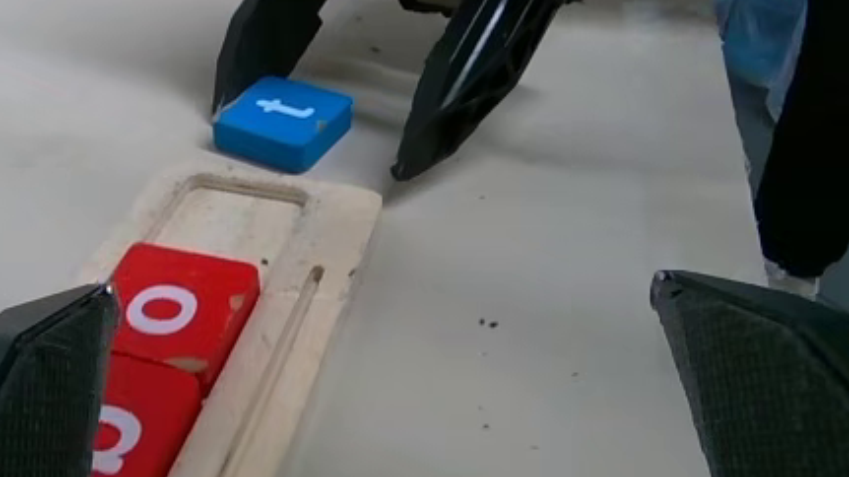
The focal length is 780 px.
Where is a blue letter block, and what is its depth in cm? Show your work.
Position in the image: (282, 125)
Edge pixels: (227, 107), (336, 139)
Size in the image = √((336 - 227)² + (139 - 107)²) = 114 px
True size ≈ 3.3 cm
Depth = focal length · true size / size in the image = 780 · 3.3 / 114 = 22.6 cm
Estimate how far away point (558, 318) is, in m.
0.175
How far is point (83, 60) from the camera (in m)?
0.266
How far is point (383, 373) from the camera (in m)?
0.163
